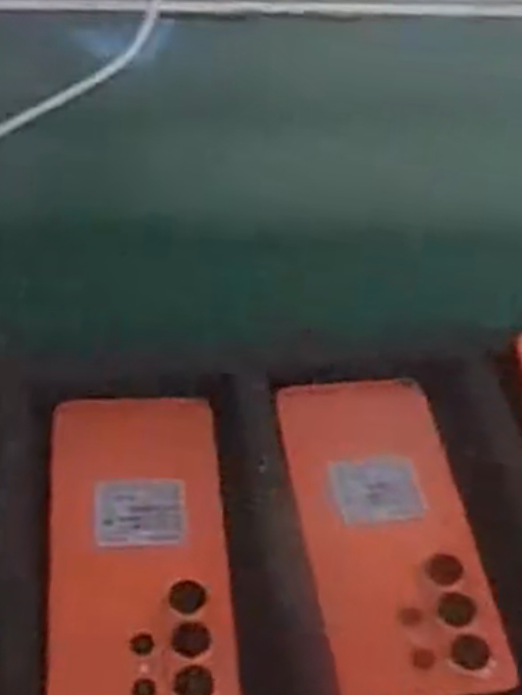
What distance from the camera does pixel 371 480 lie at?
0.490 metres

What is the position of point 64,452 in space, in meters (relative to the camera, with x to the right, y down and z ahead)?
(-0.091, 0.049, 0.482)

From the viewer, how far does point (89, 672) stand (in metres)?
0.412

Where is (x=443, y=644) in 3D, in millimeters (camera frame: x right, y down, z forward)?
(76, 125, 435)

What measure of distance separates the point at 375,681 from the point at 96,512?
0.142m

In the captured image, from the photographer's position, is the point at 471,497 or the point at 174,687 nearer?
the point at 174,687

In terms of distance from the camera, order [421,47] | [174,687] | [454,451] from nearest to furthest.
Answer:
[174,687]
[454,451]
[421,47]

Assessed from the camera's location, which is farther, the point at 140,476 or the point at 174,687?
the point at 140,476

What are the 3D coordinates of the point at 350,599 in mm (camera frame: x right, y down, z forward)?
(38, 109, 446)

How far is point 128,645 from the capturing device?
42.3 centimetres

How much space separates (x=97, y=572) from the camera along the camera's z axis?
0.444 metres

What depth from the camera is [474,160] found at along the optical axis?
43.16 inches

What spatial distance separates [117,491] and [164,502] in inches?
0.87

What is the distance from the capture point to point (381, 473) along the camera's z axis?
0.493m

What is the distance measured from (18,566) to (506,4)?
0.804m

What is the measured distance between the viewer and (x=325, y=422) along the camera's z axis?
0.505 metres

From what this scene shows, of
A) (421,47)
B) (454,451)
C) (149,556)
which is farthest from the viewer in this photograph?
(421,47)

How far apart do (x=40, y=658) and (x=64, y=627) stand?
0.015 metres

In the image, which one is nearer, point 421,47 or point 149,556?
point 149,556

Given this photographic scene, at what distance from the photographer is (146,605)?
436 mm

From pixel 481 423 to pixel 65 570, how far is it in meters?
0.211

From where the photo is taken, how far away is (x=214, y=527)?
46.5cm

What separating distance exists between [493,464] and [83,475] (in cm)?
19.3
